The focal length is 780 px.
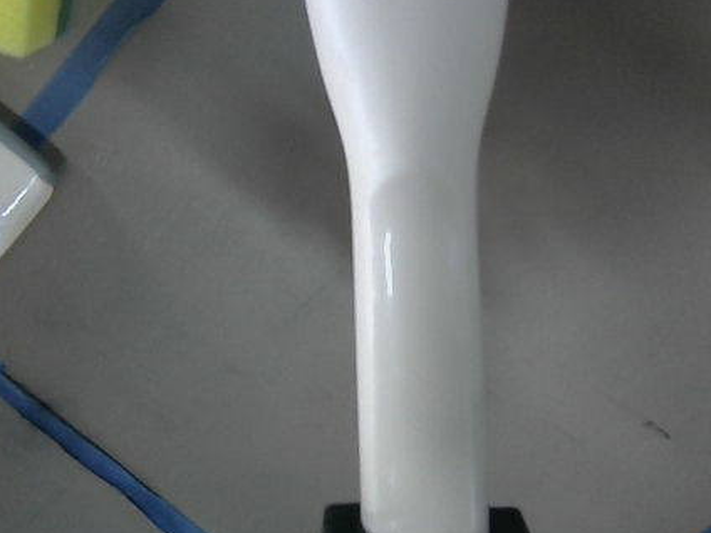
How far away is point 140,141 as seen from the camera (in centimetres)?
21.7

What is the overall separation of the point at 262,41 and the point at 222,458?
0.431ft

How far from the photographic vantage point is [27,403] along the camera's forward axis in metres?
0.25

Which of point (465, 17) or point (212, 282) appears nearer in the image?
point (465, 17)

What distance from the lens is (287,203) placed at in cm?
22.0

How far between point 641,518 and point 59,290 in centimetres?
19.6

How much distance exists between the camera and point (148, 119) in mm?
215

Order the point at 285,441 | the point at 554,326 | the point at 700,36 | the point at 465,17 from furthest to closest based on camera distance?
the point at 285,441
the point at 554,326
the point at 700,36
the point at 465,17

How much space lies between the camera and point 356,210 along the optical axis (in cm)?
14.5

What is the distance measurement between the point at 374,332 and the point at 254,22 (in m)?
0.10

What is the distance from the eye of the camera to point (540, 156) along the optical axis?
8.29 inches

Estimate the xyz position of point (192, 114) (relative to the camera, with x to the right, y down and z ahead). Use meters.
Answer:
(-0.045, -0.042, 0.213)

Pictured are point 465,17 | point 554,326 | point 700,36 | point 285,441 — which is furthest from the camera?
point 285,441

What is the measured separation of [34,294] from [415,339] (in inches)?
5.75

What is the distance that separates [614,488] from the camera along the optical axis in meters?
0.24

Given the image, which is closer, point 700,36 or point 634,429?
point 700,36

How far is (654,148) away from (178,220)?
134 millimetres

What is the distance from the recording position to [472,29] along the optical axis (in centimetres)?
13.6

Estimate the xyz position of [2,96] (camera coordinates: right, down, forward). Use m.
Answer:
(-0.097, -0.047, 0.216)

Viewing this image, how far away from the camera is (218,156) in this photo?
21.7 centimetres

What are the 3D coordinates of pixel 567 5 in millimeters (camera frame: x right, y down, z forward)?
(54, -67, 197)

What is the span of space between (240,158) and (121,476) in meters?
0.12

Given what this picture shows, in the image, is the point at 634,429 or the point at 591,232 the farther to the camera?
the point at 634,429
